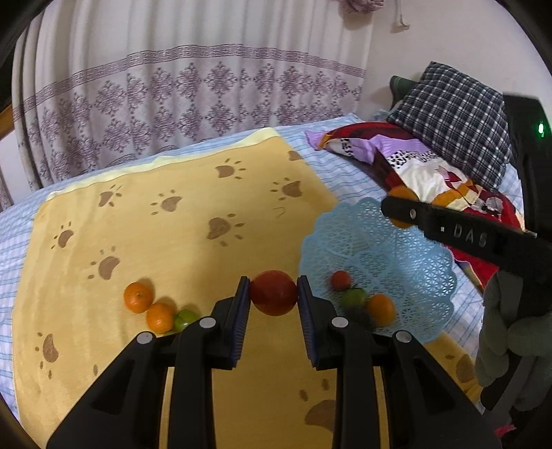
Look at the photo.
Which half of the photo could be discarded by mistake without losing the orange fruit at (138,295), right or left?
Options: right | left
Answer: right
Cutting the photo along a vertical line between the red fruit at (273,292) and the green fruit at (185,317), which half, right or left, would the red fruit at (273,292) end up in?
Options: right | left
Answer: right
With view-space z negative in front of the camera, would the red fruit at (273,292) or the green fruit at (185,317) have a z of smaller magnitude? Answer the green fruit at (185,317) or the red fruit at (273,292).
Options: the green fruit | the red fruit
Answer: the red fruit
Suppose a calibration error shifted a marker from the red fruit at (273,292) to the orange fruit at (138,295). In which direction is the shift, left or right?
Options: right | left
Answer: left
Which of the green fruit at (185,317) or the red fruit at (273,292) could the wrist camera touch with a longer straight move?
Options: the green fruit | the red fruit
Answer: the green fruit
